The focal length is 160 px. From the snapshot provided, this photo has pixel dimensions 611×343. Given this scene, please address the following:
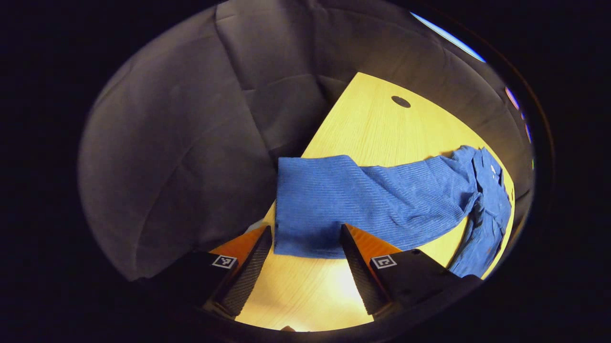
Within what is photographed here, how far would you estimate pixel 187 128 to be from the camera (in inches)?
9.60

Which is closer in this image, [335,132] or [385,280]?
[385,280]

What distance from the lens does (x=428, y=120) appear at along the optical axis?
0.833 ft

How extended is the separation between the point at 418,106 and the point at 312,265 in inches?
17.42

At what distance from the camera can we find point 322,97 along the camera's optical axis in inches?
19.36

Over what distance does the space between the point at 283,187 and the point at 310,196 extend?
1.39 inches

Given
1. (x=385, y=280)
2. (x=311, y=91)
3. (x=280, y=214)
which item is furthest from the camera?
(x=311, y=91)

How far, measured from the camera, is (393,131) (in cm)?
23.0

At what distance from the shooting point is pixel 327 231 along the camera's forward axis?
0.159 m

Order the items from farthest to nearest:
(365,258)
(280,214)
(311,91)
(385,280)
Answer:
1. (311,91)
2. (280,214)
3. (365,258)
4. (385,280)

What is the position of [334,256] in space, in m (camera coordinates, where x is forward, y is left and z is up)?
(0.142, -0.032, -0.099)

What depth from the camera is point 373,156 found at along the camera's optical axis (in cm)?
20.6

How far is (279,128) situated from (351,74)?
0.319 m

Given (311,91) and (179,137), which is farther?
(311,91)

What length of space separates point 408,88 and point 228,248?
1.834 feet

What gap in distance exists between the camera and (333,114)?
0.243m

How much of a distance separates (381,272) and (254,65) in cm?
47.3

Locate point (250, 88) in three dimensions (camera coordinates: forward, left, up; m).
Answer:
(0.331, 0.148, 0.267)

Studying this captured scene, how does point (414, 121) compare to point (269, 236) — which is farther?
point (414, 121)

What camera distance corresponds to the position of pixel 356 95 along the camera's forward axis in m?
0.275

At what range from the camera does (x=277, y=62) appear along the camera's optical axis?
0.305 m

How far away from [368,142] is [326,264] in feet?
0.661

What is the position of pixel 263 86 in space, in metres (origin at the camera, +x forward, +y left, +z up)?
(0.351, 0.118, 0.285)
